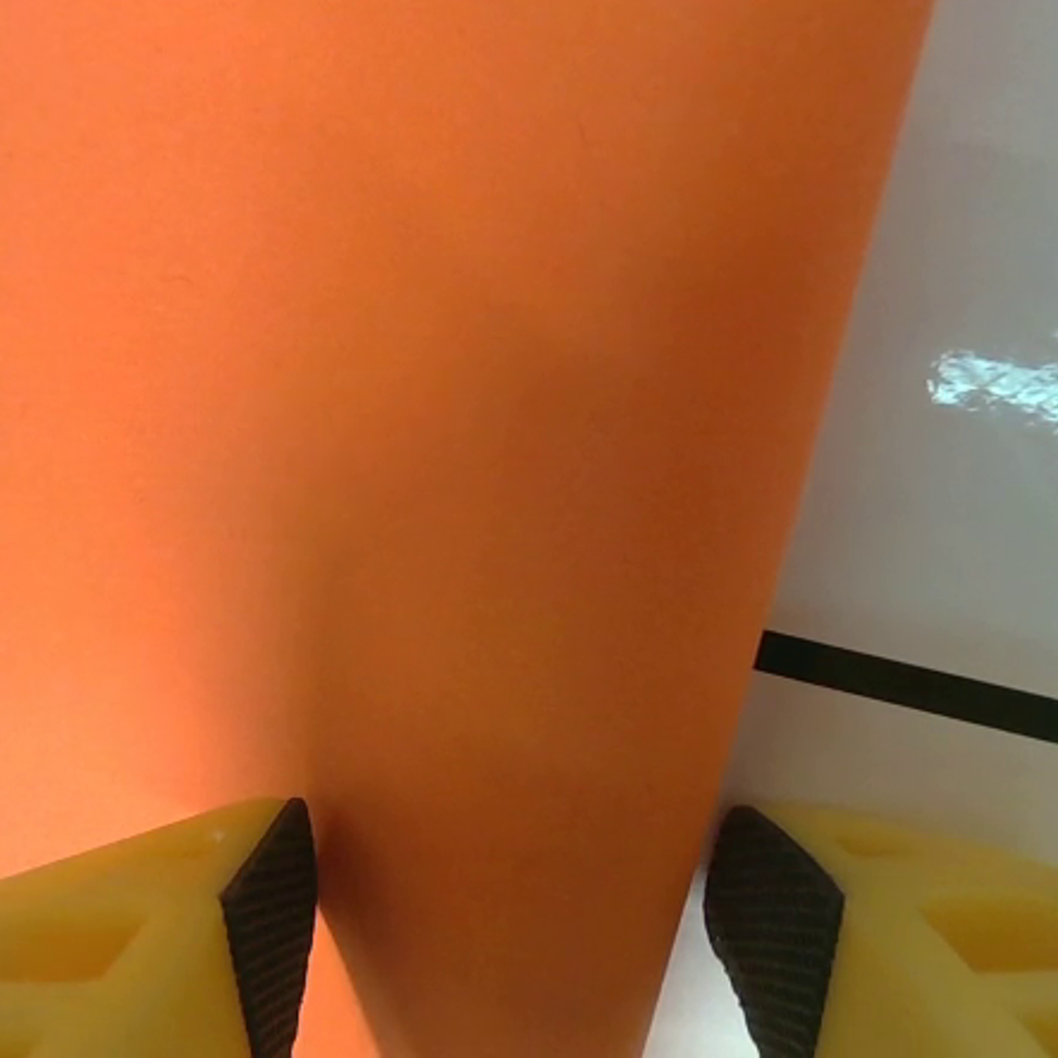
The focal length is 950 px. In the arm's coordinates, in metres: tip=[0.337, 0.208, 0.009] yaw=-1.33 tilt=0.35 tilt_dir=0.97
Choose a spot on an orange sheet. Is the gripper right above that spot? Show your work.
Orange sheet: pixel (400, 256)
Spot straight below the gripper: (528, 843)
Error right in the picture ~ -0.009 m
Error up in the picture ~ 0.057 m
Picture right, in the arm's axes = (cos(yaw), sin(yaw)) = (cos(-1.33), sin(-1.33)) = (0.238, -0.971)
Picture up, in the arm's axes = (-sin(yaw), cos(yaw)) = (0.971, 0.238)
Move = error right * picture right + error up * picture up = -0.009 * (0.238, -0.971) + 0.057 * (0.971, 0.238) = (0.053, 0.022) m
New position = tip + move = (0.337, 0.208) + (0.053, 0.022) = (0.390, 0.230) m
Length of the move = sqrt(0.053**2 + 0.022**2) = 0.057 m
Lined up (within 0.02 m)? 0.057 >= 0.02, so no
